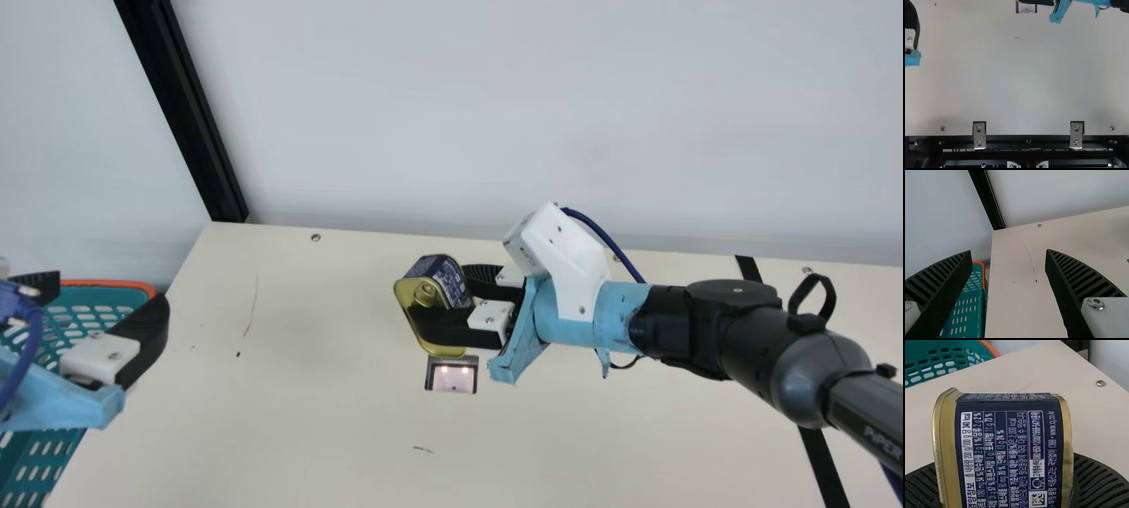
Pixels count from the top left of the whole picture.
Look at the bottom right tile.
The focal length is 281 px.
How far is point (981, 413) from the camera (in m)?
0.089
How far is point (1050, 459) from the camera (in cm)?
9.3
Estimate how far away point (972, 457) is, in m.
0.090
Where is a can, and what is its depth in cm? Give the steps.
Location: (1013, 499)
Edge pixels: (940, 499), (1072, 488)
Size in pixels = √((1072 - 940)² + (499 - 488)²) = 132 px
Physical size ≈ 4.5 cm
Distance = focal length · physical size / size in pixels = 281 · 4.5 / 132 = 9.6 cm
